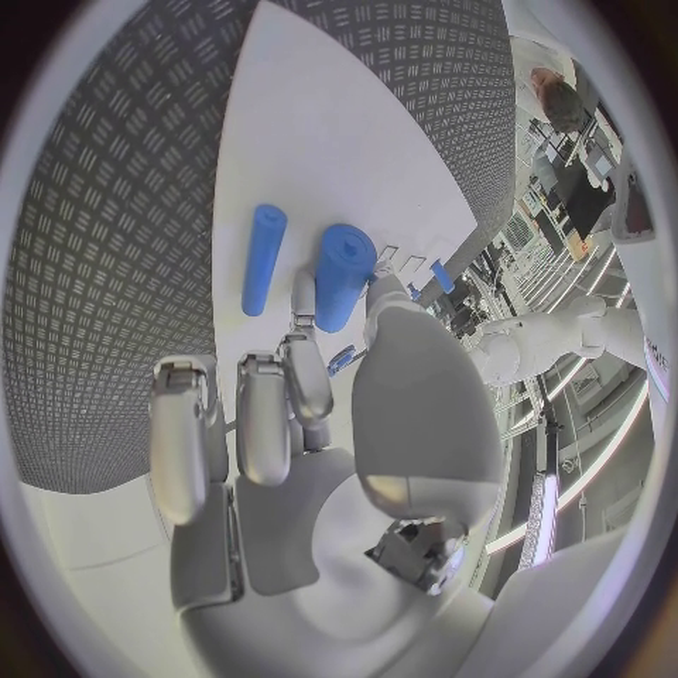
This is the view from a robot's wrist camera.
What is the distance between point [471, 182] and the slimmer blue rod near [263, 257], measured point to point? ~0.225 meters.
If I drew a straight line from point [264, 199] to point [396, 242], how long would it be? ~0.126 meters.
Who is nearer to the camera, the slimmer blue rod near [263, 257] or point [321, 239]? The slimmer blue rod near [263, 257].
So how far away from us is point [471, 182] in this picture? ~0.150 meters.
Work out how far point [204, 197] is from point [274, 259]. ~0.039 meters.
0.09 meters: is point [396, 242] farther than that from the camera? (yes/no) Yes.
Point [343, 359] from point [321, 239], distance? ~0.280 meters.
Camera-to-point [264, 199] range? ~0.075 meters.
